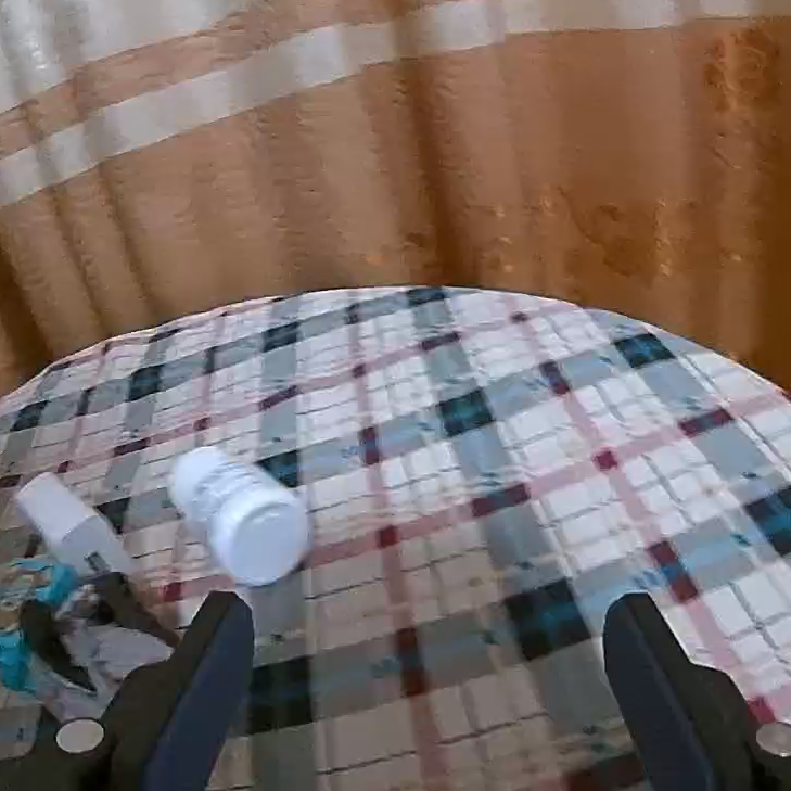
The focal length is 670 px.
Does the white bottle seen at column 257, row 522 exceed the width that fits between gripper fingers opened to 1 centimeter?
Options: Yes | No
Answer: Yes
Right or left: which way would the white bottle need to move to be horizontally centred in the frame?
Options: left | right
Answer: right
